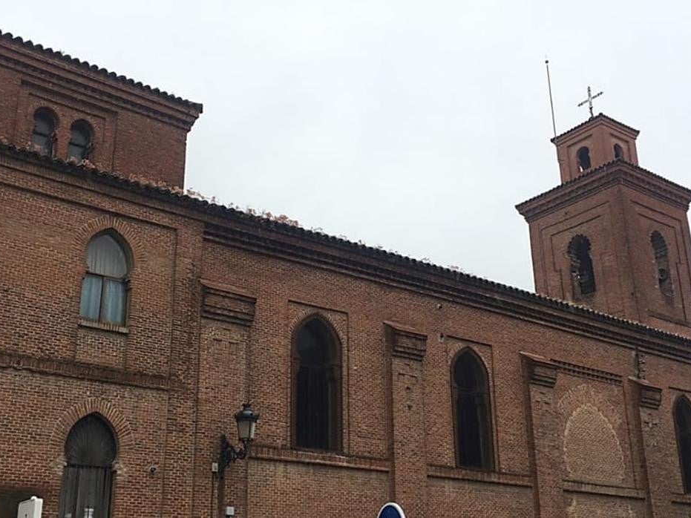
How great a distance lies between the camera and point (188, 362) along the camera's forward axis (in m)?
15.5

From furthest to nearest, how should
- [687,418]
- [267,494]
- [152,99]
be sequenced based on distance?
[687,418], [152,99], [267,494]

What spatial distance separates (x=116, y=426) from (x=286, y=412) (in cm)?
357

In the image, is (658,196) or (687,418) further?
(658,196)

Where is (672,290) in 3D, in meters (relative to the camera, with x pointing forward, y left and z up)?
(30.56, -10.99, -1.06)

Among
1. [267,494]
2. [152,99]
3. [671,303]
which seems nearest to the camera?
[267,494]

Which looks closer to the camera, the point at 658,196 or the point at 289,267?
the point at 289,267

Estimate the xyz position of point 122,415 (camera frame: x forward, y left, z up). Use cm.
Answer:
(1442, 358, -251)

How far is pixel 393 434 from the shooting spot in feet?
59.2

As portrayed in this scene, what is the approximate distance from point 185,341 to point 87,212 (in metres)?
2.77

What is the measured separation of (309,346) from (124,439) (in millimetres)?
4830

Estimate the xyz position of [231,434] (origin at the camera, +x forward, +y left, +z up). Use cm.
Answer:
(1575, 199, -308)

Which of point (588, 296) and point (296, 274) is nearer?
point (296, 274)

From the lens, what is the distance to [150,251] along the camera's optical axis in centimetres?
1573

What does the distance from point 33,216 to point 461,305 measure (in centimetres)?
1001

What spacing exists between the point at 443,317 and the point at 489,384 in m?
1.90

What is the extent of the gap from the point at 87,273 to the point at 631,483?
585 inches

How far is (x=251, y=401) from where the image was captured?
16.4 metres

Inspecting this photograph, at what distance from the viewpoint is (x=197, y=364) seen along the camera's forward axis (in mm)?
15666

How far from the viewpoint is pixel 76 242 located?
14898 millimetres

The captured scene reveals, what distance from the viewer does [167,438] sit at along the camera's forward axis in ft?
48.6

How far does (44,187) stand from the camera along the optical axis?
1479 cm

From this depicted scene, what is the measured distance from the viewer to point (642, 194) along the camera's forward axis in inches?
1226
